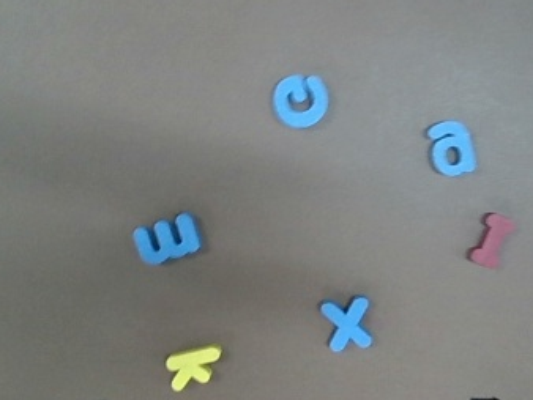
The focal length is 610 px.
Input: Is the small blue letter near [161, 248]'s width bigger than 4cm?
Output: no
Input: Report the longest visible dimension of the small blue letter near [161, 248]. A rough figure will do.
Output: ~4cm
